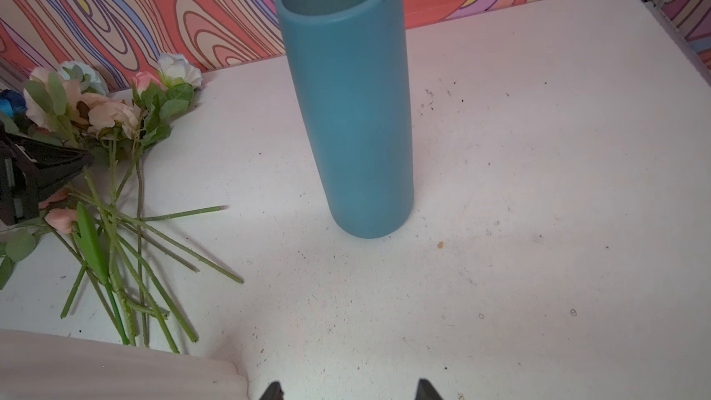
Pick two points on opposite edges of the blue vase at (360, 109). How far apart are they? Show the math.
Real span ≈ 8.0 cm
Edge pixels: (301, 113), (410, 106)
Span in pixels = √((410 − 301)² + (113 − 106)²) = 109 px
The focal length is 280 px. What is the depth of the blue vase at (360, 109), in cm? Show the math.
Distance from the camera = focal length × real span / span in pixels = 280 × 8.0 / 109 = 20.6 cm
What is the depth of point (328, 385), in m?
0.273
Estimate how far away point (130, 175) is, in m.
0.473
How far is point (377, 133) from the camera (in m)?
0.203
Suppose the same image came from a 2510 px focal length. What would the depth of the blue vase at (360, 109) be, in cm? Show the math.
Distance from the camera = focal length × real span / span in pixels = 2510 × 8.0 / 109 = 184.2 cm
